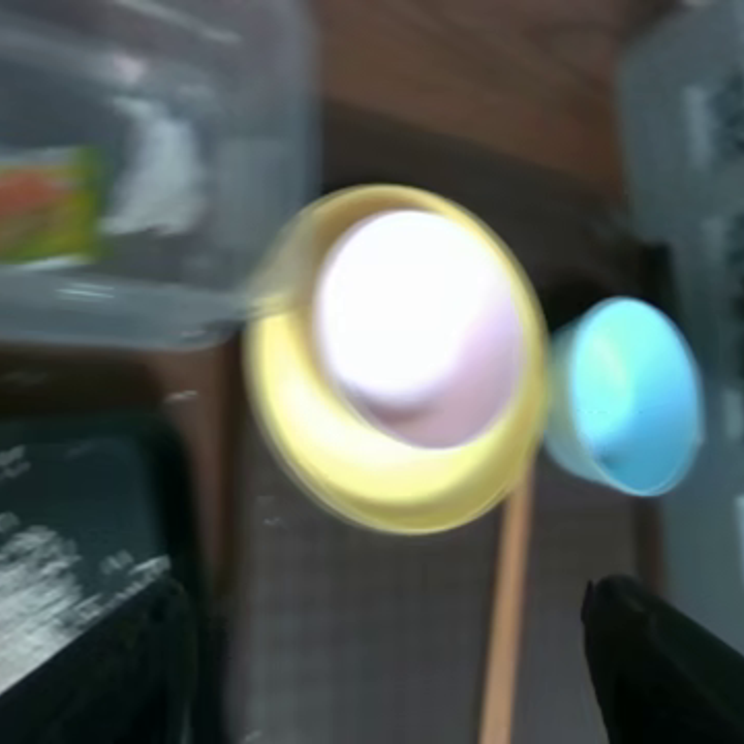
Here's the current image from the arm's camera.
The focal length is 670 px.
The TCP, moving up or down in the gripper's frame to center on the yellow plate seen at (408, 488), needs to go 14.3 centimetres down.
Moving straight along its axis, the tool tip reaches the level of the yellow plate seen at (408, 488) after 22.7 centimetres.
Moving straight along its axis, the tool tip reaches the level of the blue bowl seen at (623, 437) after 30.8 centimetres.
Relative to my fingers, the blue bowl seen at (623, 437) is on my right.
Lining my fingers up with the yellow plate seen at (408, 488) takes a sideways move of 1.4 centimetres right.
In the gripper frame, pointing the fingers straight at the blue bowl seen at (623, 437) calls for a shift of 15.8 centimetres right and 16.0 centimetres down.
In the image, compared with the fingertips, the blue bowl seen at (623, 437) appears higher.
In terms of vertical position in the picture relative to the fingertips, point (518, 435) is further up.
